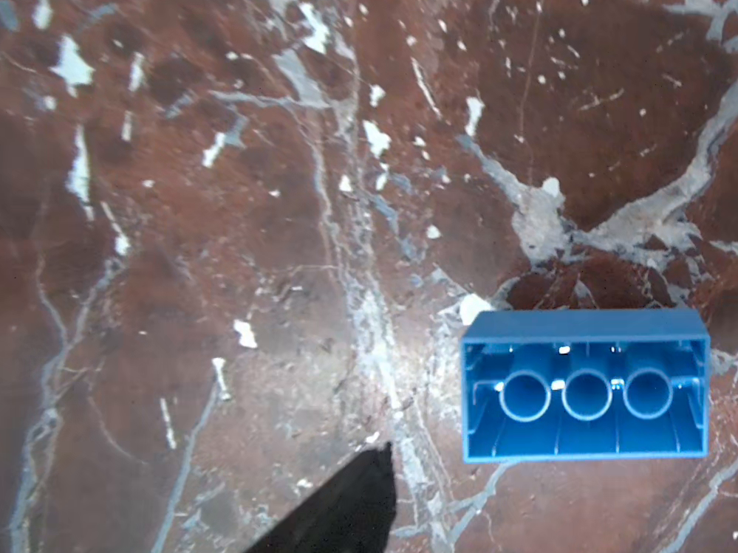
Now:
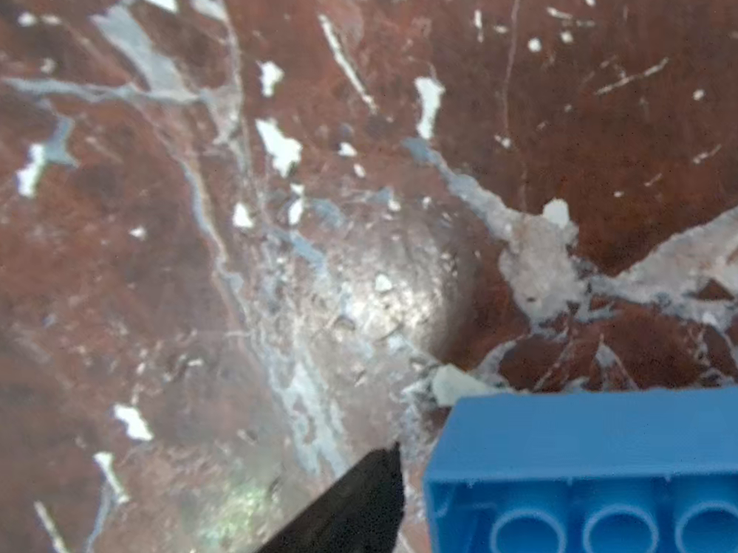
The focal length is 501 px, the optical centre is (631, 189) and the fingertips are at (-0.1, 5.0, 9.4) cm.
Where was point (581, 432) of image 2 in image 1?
[563, 325]
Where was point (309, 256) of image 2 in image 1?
[386, 212]
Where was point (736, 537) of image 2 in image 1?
[664, 396]
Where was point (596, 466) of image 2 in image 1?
[572, 336]
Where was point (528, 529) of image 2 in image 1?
[525, 386]
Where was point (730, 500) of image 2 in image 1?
[659, 368]
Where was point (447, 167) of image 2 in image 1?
[482, 154]
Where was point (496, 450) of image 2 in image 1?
[507, 326]
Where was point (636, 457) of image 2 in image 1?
[598, 332]
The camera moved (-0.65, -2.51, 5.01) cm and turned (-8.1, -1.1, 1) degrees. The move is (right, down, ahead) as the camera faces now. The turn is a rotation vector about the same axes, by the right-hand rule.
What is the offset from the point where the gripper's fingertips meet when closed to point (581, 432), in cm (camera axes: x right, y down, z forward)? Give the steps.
Match in image 1: (563, 325)
Lens distortion: small
Without the rotation = (563, 325) rotated by (8.1, 1.1, -1) degrees = (576, 252)
Parallax in y = 252 - 432 = -180 px
Pixels from centre = 252 - 189 = 63 px
Depth = (focal length * move down - pixels from centre * move ahead) / parallax = (501 * (-2.51) - 63 * 5.01) / (-180) = (-1257.51 - 315.63) / (-180) = -1573.14 / (-180) = 8.7 cm
Right of the camera ~ -0.9 cm
Down from the camera ~ 4.0 cm
Offset = (right, down, depth) - fingertips = (-0.9, 4.0, 8.7) - (-0.1, 5.0, 9.4) = (-0.8, -1.0, -0.7) cm
Between the fingers? maybe
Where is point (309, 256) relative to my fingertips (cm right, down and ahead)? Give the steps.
Match in image 1: (386, 212)
Lens distortion: small
Without the rotation = (386, 212) rotated by (8.1, 1.1, -1) degrees = (397, 145)
Parallax in y = 145 - 256 = -111 px
Pixels from centre = 145 - 189 = -44 px
Depth = (focal length * move down - pixels from centre * move ahead) / parallax = (501 * (-2.51) - (-44) * 5.01) / (-111) = (-1257.51 - (-220.44)) / (-111) = -1037.07 / (-111) = 9.3 cm
Right of the camera = (x - centre x) * depth / focal length = (309 - 631) * 9.3 / 501 = -6.0 cm
Down from the camera = (y - centre y) * depth / focal length = (256 - 189) * 9.3 / 501 = 1.2 cm
Offset = (right, down, depth) - fingertips = (-6.0, 1.2, 9.3) - (-0.1, 5.0, 9.4) = (-5.9, -3.8, -0.1) cm
Between the fingers? no
